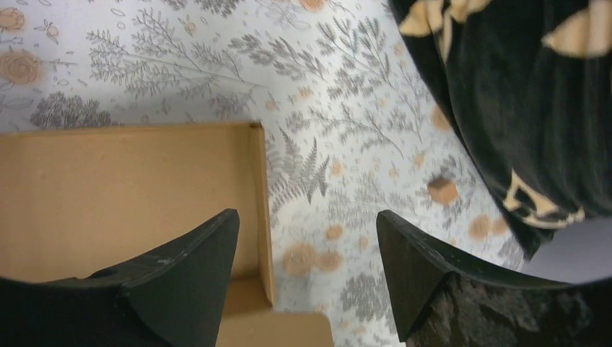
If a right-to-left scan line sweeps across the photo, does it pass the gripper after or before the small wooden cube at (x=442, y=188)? After.
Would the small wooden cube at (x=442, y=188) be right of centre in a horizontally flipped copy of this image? No.
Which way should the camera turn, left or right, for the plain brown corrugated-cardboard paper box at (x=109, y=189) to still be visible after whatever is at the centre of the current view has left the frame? Left.
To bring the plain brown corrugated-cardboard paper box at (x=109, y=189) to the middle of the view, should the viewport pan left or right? Left.
